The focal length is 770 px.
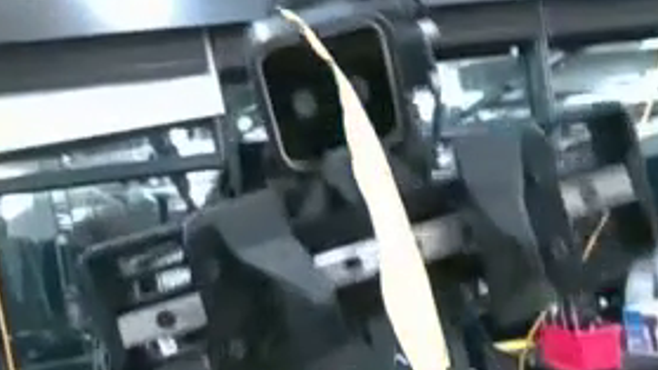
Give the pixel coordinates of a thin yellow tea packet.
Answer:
[406, 338]

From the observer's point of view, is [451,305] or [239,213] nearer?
[239,213]

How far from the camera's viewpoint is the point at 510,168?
23.0cm

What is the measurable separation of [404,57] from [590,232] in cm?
8.6

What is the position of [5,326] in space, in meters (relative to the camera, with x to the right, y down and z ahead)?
(-1.492, 0.659, 3.563)

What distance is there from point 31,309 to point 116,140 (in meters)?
0.89

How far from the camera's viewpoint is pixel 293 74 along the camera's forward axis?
24.7cm

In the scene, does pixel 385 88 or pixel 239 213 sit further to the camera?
pixel 385 88

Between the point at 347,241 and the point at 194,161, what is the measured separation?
138.16 inches

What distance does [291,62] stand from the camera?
0.807 feet

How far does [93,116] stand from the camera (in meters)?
3.64

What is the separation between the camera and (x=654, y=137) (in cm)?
387.6

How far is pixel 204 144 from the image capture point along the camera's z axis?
3707 millimetres

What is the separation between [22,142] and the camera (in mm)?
3593

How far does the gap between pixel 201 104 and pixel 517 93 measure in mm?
1545

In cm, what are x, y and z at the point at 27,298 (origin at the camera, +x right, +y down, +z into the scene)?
(-140.0, 53.1, 359.0)

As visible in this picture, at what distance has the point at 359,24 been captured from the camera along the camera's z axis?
0.813 ft
